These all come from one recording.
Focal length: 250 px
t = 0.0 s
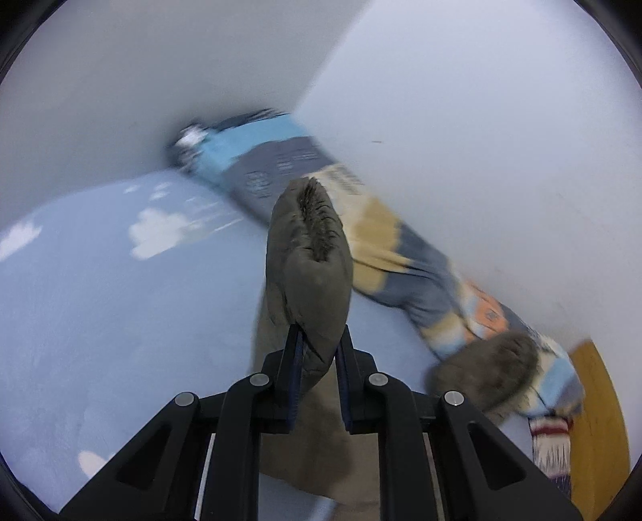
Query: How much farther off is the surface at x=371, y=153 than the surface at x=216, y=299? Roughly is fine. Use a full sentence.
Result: The distance from the camera to the surface at x=371, y=153 exceeds that to the surface at x=216, y=299 by 51 centimeters.
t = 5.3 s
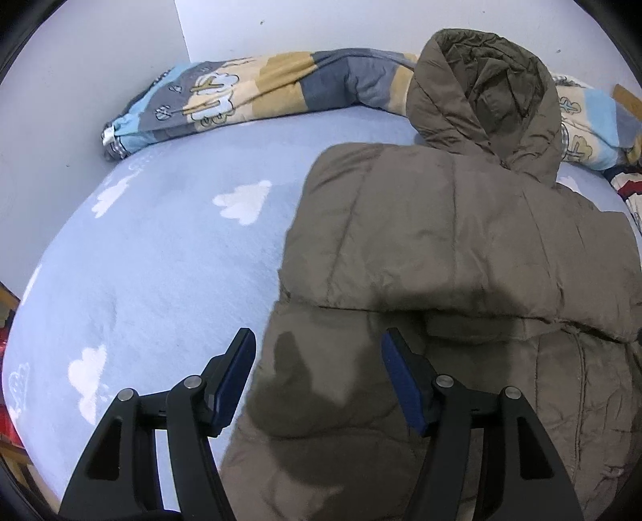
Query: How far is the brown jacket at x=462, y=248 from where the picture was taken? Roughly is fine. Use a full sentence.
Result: Along the camera's viewing axis, the brown jacket at x=462, y=248 is 13 centimeters out.
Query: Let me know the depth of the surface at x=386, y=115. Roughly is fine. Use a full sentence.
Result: From the lens, the surface at x=386, y=115 is about 41 centimeters away.
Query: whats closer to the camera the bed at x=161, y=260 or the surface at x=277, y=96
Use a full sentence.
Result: Weighing the bed at x=161, y=260 against the surface at x=277, y=96 for camera distance, the nearer is the bed at x=161, y=260.
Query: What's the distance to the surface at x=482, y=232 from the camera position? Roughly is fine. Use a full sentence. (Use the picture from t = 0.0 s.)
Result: Relative to the camera, the surface at x=482, y=232 sits at a depth of 83 centimeters.
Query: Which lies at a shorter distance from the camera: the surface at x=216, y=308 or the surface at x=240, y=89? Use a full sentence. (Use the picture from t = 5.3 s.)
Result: Comparing how far the surface at x=216, y=308 and the surface at x=240, y=89 are from the camera, the nearer is the surface at x=216, y=308.
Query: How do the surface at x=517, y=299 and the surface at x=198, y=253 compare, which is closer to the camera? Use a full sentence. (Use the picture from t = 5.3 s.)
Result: In the comparison between the surface at x=517, y=299 and the surface at x=198, y=253, the closer to the camera is the surface at x=517, y=299.
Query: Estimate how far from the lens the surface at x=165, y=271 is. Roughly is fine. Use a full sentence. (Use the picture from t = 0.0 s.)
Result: The scene depth at the surface at x=165, y=271 is 33 centimeters.
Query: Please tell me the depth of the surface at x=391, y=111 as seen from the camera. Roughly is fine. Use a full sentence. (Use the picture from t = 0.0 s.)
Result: The image puts the surface at x=391, y=111 at a depth of 76 centimeters.
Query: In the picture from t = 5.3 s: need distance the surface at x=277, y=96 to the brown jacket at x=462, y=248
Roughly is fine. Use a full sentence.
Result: The real-world distance between the surface at x=277, y=96 and the brown jacket at x=462, y=248 is approximately 46 centimeters.
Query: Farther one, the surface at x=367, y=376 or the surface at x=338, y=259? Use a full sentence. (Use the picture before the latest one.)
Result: Of the surface at x=367, y=376 and the surface at x=338, y=259, the more remote from the camera is the surface at x=338, y=259.
